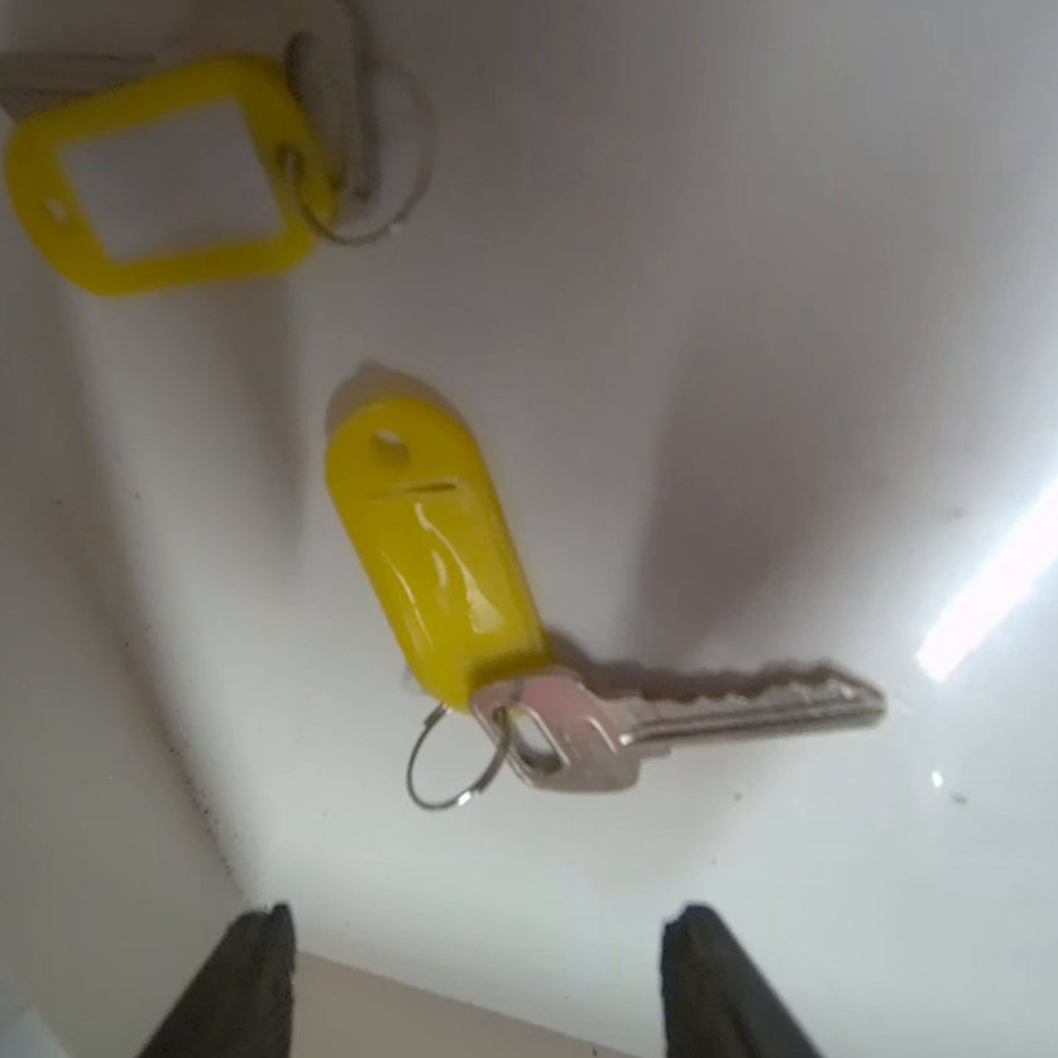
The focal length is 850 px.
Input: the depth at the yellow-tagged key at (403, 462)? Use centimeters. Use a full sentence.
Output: From the viewpoint of this photo, the yellow-tagged key at (403, 462) is 10.8 cm away.
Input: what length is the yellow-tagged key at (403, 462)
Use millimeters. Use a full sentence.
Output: The object referred to as the yellow-tagged key at (403, 462) is roughly 42 mm long.
